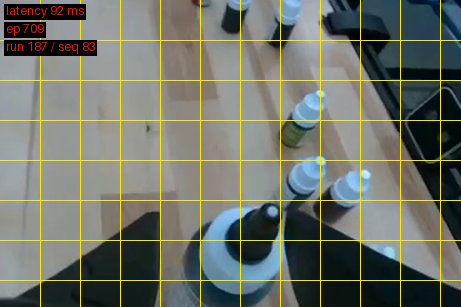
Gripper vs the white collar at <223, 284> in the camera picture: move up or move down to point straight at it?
Down.
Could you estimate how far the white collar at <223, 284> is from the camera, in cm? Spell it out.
Thirteen centimetres.
